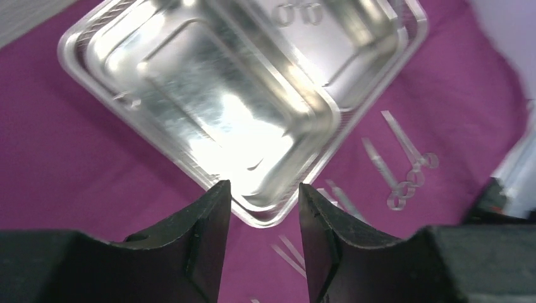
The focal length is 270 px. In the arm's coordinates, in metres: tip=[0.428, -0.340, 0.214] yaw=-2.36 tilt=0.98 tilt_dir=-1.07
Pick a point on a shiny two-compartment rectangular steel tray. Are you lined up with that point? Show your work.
Shiny two-compartment rectangular steel tray: pixel (244, 80)
Going straight down, the gripper lands at: (206, 175)
Offset right in the image ≈ 0.043 m
Offset up in the image ≈ 0.115 m
Image right, in the arm's axes = (cos(yaw), sin(yaw)) = (cos(-2.36), sin(-2.36)) = (-0.710, -0.704)
Image up, in the arm's axes = (-sin(yaw), cos(yaw)) = (0.704, -0.710)
Move = offset right * image right + offset up * image up = 0.043 * (-0.710, -0.704) + 0.115 * (0.704, -0.710) = (0.050, -0.112) m
Target = tip + move = (0.428, -0.340) + (0.050, -0.112) = (0.478, -0.452) m
Distance to move = sqrt(0.050^2 + (-0.112)^2) = 0.123 m
Lined up (within 0.02 m)? 0.123 >= 0.02, so no
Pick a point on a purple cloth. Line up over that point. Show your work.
Purple cloth: pixel (88, 180)
Going straight down, the gripper lands at: (206, 175)
Offset right in the image ≈ -0.119 m
Offset up in the image ≈ -0.003 m
Image right, in the arm's axes = (cos(yaw), sin(yaw)) = (cos(-2.36), sin(-2.36)) = (-0.710, -0.704)
Image up, in the arm's axes = (-sin(yaw), cos(yaw)) = (0.704, -0.710)
Move = offset right * image right + offset up * image up = -0.119 * (-0.710, -0.704) + (-0.003) * (0.704, -0.710) = (0.082, 0.086) m
Target = tip + move = (0.428, -0.340) + (0.082, 0.086) = (0.510, -0.254) m
Distance to move = sqrt(0.082^2 + 0.086^2) = 0.119 m
Already lined up (within 0.02 m)? 0.119 >= 0.02, so no
